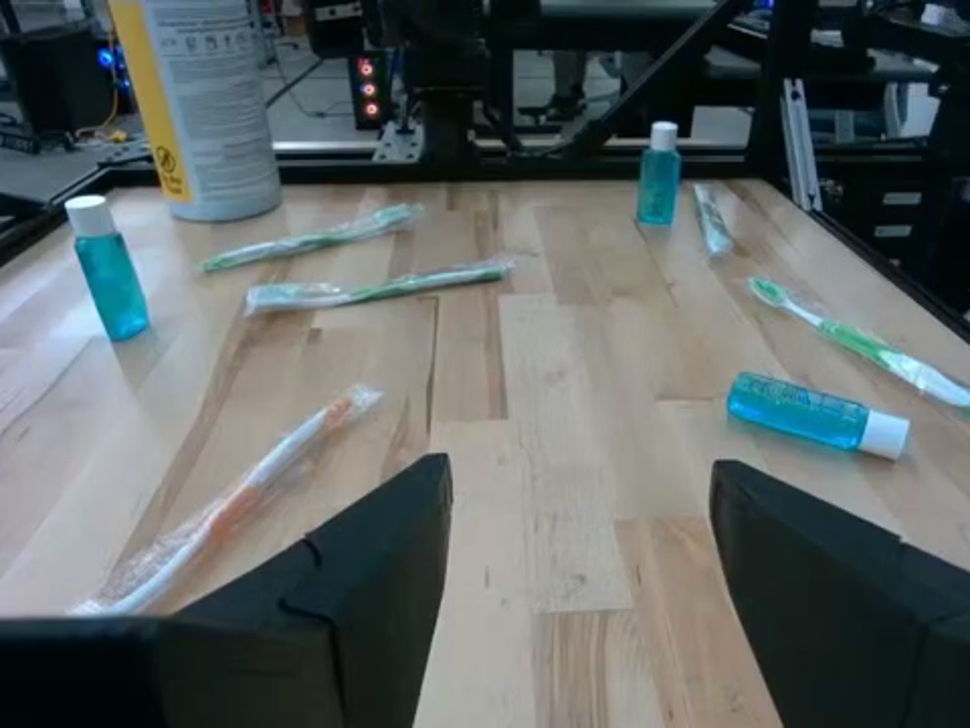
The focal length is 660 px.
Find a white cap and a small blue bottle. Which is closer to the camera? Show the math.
White cap: pixel (884, 441), depth ≈ 33.2 cm
Small blue bottle: pixel (102, 245), depth ≈ 40.4 cm
Comparison: 33.2 < 40.4
Closer: white cap
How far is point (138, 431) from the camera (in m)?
0.35
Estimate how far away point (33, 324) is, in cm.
44.6
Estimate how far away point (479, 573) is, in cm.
27.6
